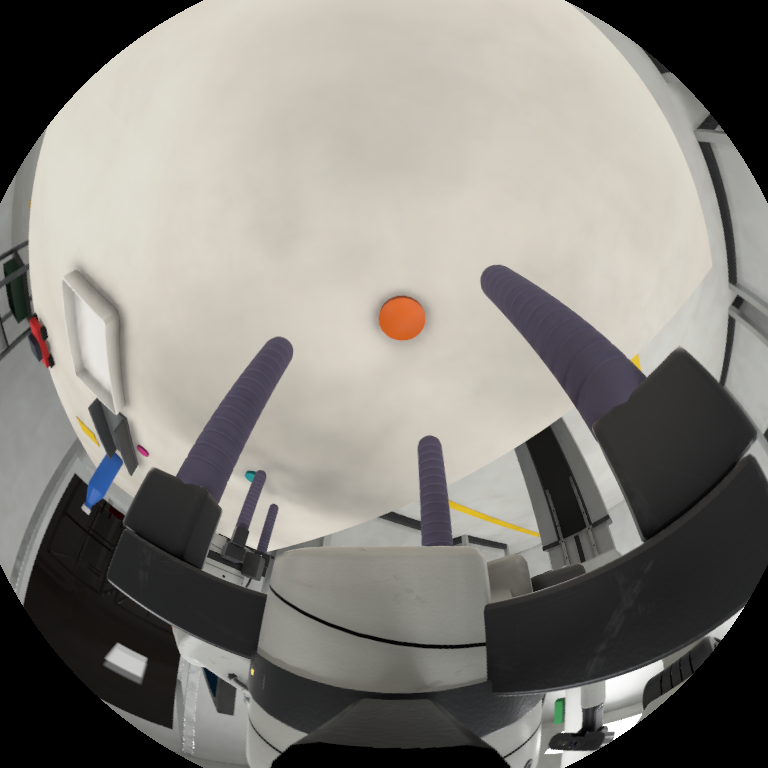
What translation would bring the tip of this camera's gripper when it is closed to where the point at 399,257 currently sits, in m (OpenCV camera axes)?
(0.002, -0.078, 0.026)

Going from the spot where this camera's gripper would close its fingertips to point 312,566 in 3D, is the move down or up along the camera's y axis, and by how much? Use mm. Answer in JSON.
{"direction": "down", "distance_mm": 44}

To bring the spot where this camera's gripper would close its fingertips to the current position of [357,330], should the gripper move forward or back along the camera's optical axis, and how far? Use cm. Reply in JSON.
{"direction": "forward", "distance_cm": 6.4}

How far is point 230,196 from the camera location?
0.434 feet

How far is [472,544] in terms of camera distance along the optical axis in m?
2.76

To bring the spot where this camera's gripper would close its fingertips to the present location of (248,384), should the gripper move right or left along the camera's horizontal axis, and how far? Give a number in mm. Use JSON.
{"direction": "left", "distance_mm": 64}

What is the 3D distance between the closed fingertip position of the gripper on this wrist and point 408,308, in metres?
0.06

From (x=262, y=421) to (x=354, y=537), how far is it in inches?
80.04

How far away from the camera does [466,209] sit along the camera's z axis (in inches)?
5.54

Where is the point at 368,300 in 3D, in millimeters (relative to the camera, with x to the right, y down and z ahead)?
(-12, -64, 188)

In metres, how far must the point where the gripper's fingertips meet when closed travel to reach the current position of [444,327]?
0.08

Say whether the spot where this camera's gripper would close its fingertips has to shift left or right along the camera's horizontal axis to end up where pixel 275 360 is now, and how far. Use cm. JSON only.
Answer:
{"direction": "left", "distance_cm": 6.0}

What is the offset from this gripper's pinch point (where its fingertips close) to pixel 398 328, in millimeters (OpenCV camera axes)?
(2, -31, 50)

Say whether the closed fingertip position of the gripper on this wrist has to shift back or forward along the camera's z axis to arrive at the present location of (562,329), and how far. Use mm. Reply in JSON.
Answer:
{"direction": "back", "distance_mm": 91}

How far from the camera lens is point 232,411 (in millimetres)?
81

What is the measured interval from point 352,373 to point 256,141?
215mm

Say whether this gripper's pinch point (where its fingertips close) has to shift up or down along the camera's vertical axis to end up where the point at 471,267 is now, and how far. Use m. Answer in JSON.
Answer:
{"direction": "up", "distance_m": 0.074}

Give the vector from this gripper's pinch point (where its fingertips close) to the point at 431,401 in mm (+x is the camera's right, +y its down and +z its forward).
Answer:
(38, 29, 107)

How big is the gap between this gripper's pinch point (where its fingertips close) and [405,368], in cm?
8.5

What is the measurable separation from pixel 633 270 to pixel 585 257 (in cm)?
6.9
